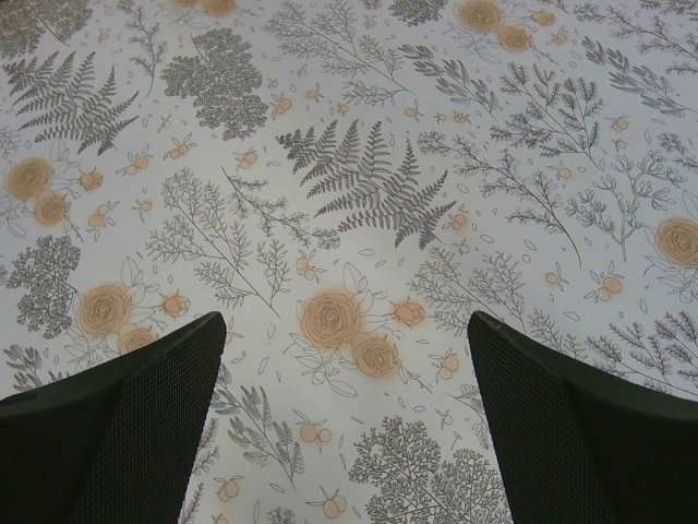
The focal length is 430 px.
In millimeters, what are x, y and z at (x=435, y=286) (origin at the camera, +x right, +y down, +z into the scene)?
(62, 14, 310)

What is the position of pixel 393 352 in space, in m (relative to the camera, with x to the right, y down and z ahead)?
(0.030, 0.059, 0.297)

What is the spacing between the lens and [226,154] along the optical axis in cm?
35.8

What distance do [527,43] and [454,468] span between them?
35.8 centimetres

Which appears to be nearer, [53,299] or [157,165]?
[53,299]

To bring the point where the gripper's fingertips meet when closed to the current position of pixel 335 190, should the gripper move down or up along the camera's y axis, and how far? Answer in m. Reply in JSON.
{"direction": "up", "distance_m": 0.080}

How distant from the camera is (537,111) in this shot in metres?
0.35

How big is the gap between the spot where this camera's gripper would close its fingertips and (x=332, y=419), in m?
0.16

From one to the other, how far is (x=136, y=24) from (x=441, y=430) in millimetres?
456

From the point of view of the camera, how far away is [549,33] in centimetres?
38.2

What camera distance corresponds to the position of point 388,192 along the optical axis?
337 mm

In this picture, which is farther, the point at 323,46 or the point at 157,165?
the point at 323,46

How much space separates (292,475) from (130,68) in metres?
0.38

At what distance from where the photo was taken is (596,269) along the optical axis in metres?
0.31

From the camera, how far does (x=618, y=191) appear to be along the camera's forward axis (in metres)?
0.33

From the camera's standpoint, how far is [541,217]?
0.32 metres

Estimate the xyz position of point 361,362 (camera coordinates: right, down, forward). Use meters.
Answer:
(0.008, 0.066, 0.296)

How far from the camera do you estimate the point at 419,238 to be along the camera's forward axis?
1.061 ft

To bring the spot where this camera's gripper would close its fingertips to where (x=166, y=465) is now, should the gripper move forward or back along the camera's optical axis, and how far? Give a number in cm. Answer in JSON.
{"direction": "back", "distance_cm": 4.7}

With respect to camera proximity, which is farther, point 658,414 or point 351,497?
point 351,497

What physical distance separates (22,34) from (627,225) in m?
0.57

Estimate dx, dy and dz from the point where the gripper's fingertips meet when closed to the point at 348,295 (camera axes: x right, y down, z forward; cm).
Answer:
(0.1, 0.1, 16.3)

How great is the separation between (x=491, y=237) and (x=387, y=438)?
0.16 metres

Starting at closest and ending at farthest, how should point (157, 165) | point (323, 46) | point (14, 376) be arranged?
point (14, 376) → point (157, 165) → point (323, 46)

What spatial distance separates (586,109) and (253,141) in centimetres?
27.9

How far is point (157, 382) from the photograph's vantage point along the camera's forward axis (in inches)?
3.83

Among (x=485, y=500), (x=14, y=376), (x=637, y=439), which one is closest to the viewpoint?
(x=637, y=439)
